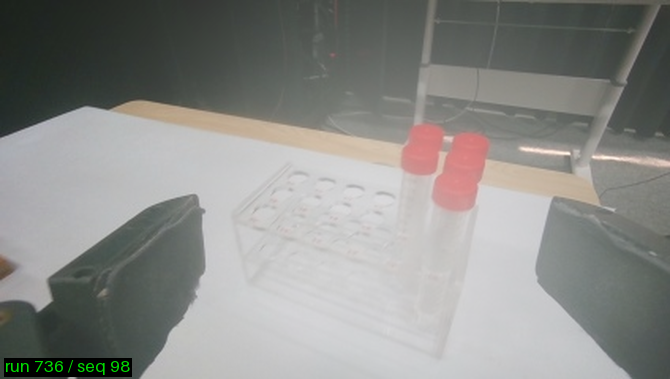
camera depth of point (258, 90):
1600 mm
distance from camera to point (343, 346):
231 mm
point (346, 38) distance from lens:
2056 mm
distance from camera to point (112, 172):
425 mm
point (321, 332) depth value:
240 mm
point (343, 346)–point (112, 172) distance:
365 mm
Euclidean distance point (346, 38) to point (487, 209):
1945 mm
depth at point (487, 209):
346 mm
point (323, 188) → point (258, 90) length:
1452 mm
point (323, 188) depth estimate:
266 mm
